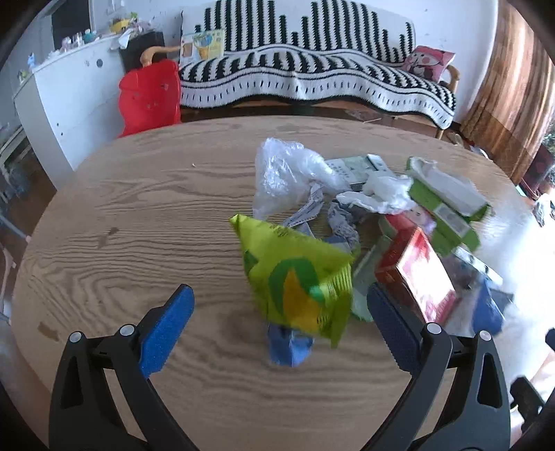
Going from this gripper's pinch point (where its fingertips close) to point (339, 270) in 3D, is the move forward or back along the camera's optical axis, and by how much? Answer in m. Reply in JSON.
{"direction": "back", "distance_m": 0.032}

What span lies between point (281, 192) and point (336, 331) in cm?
12.6

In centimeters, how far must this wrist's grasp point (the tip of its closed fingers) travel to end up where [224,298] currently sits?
7.2

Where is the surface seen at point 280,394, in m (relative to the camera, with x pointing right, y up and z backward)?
(0.002, -0.131, -0.126)

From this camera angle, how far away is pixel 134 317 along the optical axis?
0.16 meters

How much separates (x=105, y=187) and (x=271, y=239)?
1.120ft

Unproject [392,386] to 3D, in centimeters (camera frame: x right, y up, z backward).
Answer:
(9.6, -13.6, -12.1)

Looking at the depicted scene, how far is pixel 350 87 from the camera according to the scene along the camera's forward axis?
757 millimetres

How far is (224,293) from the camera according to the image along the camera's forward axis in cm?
17.9

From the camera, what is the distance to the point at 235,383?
0.13 metres

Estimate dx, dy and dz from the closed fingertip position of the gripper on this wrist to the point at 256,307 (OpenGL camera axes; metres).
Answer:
(-0.018, -0.036, -0.041)

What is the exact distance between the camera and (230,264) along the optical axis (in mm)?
197

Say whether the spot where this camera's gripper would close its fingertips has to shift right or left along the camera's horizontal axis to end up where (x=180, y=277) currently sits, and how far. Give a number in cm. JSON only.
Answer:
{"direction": "left", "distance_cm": 9.5}

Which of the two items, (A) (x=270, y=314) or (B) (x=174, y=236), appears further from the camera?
(B) (x=174, y=236)

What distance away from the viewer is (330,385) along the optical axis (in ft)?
0.42

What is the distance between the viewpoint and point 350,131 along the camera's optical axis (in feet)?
1.16

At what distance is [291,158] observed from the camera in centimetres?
19.3

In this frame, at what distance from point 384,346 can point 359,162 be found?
0.23 metres

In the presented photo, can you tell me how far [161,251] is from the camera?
0.20 metres

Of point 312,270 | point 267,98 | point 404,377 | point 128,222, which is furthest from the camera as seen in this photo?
point 267,98

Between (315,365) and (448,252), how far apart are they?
0.16m

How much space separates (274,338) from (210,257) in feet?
0.35

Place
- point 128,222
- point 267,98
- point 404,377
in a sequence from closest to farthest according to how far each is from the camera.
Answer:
1. point 404,377
2. point 128,222
3. point 267,98

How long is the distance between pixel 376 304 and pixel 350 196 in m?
0.10

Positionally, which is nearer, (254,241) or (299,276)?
(299,276)

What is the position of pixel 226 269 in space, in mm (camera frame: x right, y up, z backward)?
(-48, -42, -193)

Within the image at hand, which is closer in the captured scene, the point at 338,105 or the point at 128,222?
the point at 128,222
